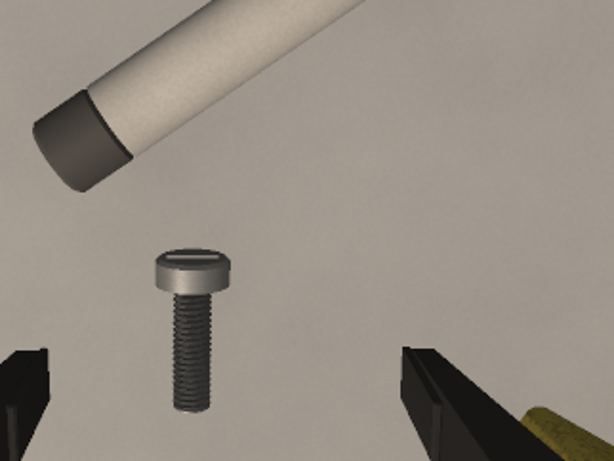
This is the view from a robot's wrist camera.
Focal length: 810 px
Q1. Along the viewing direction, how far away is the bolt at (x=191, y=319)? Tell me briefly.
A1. Approximately 0.162 m.

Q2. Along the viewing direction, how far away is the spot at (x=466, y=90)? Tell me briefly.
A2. Approximately 0.172 m.

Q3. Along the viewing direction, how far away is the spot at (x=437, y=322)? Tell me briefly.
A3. Approximately 0.182 m.

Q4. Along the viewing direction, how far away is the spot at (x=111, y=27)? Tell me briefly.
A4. Approximately 0.157 m.

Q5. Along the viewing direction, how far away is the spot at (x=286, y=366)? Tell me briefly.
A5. Approximately 0.179 m.

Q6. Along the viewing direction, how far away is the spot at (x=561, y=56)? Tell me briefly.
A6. Approximately 0.173 m.

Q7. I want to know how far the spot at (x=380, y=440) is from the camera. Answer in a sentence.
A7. The depth is 0.186 m.

